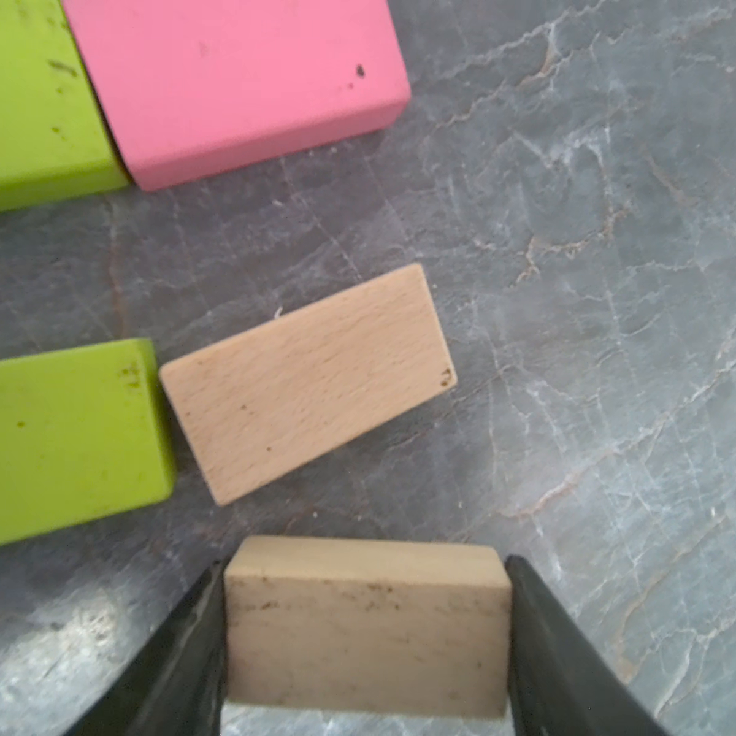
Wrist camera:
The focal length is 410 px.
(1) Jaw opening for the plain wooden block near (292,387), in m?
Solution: 0.029m
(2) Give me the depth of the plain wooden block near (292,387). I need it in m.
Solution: 0.087m
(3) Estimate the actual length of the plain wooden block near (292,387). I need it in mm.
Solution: 58mm
